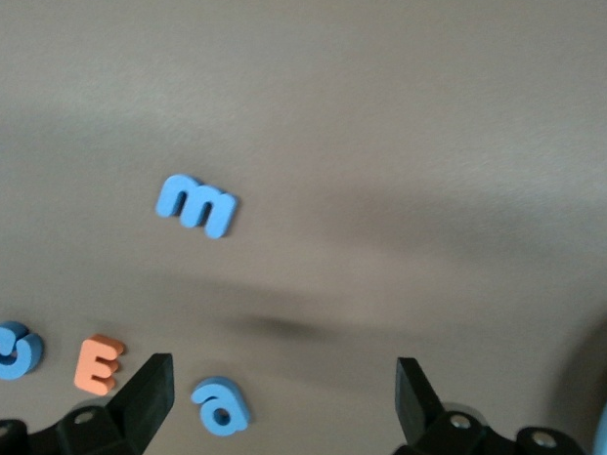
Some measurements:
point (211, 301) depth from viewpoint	21.0 centimeters
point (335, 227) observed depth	19.9 centimeters
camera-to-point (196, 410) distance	22.2 centimeters
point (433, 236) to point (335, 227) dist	5.1 centimeters
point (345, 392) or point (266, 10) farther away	point (345, 392)
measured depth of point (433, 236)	19.7 centimeters
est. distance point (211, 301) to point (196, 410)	7.0 centimeters
